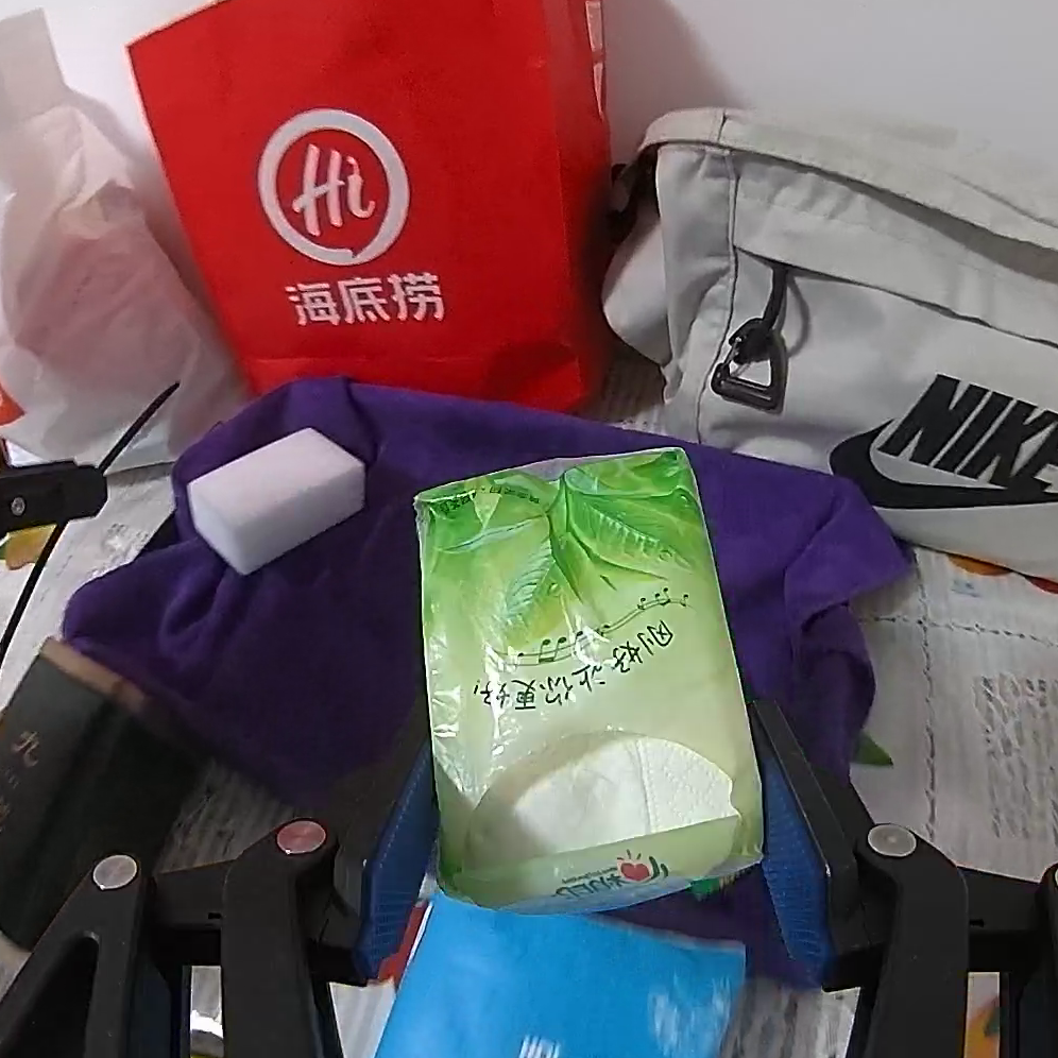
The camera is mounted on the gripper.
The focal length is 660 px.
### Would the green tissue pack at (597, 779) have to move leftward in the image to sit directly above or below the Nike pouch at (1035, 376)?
no

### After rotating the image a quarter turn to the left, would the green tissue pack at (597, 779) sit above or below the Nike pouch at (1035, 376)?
below

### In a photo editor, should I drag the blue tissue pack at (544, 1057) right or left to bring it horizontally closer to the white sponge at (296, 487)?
left

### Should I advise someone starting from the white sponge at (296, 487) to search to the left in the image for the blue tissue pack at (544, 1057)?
no

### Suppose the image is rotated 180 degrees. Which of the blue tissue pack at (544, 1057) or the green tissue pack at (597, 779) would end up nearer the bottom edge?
the green tissue pack

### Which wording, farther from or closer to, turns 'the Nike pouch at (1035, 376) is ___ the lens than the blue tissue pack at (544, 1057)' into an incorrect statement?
closer to

